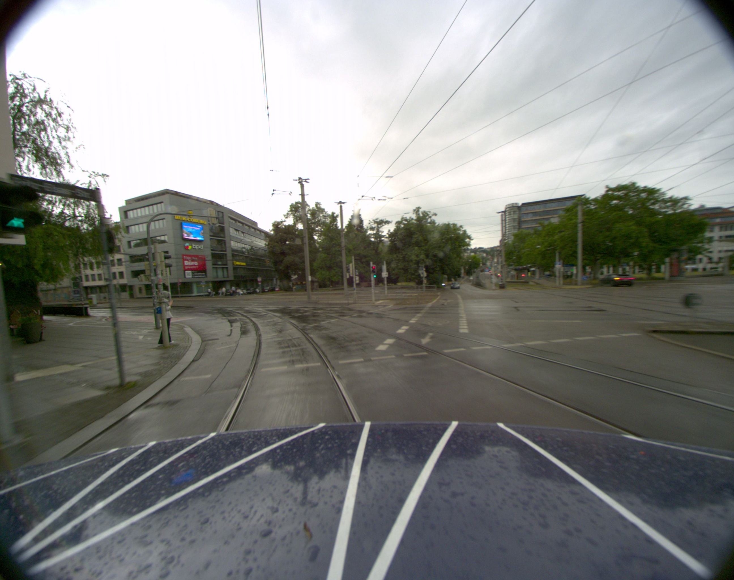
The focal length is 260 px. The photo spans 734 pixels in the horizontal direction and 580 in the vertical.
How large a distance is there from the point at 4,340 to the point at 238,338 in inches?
205

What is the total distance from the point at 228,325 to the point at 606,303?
2158cm

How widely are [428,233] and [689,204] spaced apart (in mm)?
35670

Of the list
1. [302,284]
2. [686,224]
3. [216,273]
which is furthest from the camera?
[302,284]

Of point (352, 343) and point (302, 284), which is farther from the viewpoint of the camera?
point (302, 284)

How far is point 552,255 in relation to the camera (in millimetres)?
50775

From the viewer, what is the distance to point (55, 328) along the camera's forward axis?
14.9 m

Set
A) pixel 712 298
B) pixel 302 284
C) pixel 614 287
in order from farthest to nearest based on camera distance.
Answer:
pixel 302 284, pixel 614 287, pixel 712 298

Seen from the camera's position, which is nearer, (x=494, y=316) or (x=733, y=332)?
(x=733, y=332)

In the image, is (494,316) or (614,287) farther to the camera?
(614,287)

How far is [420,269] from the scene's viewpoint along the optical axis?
140ft

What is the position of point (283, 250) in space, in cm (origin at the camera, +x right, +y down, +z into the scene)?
(-1562, -779, 4729)

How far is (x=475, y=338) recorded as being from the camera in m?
7.54

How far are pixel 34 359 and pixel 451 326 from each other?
519 inches

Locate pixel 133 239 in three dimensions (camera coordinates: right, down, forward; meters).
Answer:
(-47.25, -10.77, 51.88)

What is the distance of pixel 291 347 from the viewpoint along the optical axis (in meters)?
7.61

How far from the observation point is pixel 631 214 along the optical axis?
124 ft

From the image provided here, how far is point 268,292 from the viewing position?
48.6 metres

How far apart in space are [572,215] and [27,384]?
212 ft

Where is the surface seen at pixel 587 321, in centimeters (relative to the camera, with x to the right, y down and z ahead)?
(856, 111, 1008)

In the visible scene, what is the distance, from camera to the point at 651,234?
3714 centimetres

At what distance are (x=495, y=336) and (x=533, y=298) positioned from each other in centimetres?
1571

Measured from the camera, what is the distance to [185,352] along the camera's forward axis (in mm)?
7612
